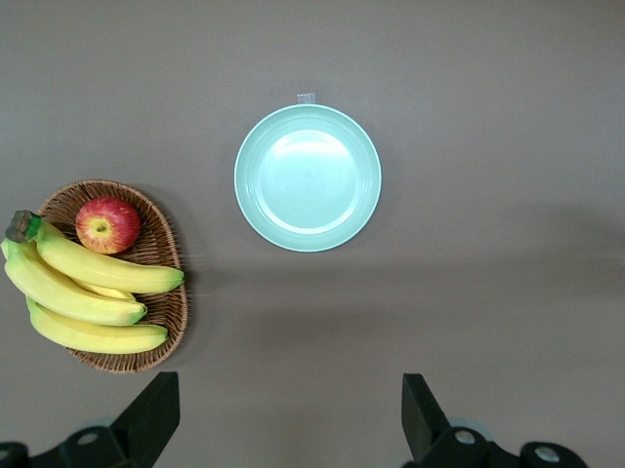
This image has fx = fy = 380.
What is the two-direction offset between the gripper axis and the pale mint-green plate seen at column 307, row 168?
0.002 m left, then 0.127 m up

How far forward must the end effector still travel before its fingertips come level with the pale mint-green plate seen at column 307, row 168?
0.372 m

